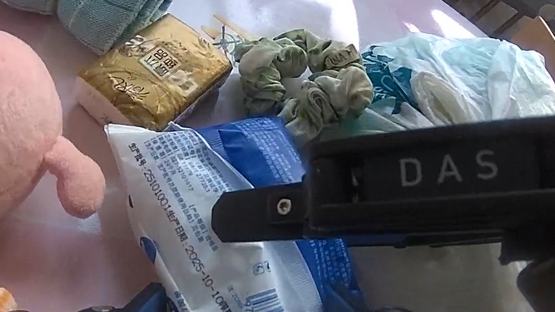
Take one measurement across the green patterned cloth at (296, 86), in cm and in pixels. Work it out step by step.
Physical span ≈ 7.2 cm
Opposite edges: (243, 99), (364, 70)
Span in the image = √((364 − 243)² + (99 − 70)²) = 124 px
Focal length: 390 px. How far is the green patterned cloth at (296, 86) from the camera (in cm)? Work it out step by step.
Depth = focal length × physical span / span in the image = 390 × 7.2 / 124 = 22.6 cm
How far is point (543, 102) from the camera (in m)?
0.200
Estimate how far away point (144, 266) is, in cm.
16.9
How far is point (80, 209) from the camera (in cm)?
13.6
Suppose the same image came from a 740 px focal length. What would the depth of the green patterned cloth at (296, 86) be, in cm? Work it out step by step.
Depth = focal length × physical span / span in the image = 740 × 7.2 / 124 = 43.0 cm
